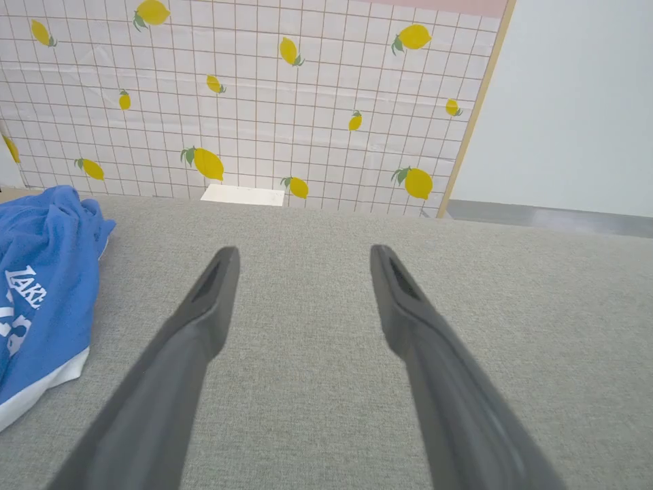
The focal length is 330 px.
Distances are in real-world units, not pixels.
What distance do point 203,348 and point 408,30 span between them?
851 millimetres

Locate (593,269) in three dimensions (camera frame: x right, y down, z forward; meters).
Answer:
(0.299, 0.027, 0.394)

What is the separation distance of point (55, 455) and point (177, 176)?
2.774 feet

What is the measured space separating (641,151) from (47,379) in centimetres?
152.4

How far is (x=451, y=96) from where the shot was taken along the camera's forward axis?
2.678ft

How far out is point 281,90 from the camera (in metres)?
0.785

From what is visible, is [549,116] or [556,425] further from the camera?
[549,116]

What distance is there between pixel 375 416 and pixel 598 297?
0.278m

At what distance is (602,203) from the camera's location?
1.198 meters

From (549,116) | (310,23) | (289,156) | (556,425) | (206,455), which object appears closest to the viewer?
(206,455)

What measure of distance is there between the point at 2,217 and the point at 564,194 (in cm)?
142.2

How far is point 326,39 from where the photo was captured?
28.65 inches

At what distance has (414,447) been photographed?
0.204 m

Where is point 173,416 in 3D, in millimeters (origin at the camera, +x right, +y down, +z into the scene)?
(-29, 32, 60)

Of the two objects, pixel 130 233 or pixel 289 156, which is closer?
pixel 130 233

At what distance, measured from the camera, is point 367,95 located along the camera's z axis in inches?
31.65

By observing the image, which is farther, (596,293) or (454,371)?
(596,293)

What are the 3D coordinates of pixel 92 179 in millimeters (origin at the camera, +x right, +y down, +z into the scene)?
(-687, -193, 890)

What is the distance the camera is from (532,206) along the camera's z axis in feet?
3.928

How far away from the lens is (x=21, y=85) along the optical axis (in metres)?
0.725

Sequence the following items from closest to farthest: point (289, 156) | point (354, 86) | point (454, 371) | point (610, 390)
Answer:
point (454, 371), point (610, 390), point (354, 86), point (289, 156)

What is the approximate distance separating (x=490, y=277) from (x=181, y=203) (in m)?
0.368

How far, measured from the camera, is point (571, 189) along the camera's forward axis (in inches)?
45.73
